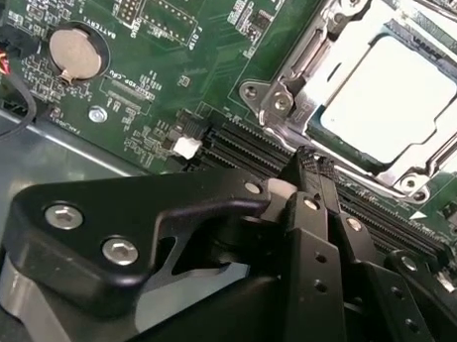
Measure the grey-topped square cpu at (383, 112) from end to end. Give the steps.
Physical size ≈ 4.3 cm
Endpoints: (358, 149), (423, 57)
Size in the image = sqrt((423 - 358)^2 + (149 - 57)^2) = 113 px
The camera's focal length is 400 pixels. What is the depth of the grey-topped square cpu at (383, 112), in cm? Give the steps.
Depth = focal length * physical size / size in the image = 400 * 4.3 / 113 = 15.2 cm
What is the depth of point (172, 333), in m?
0.07
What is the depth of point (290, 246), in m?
0.09
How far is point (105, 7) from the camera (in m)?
0.15
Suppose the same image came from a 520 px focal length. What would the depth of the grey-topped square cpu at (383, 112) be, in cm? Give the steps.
Depth = focal length * physical size / size in the image = 520 * 4.3 / 113 = 19.8 cm
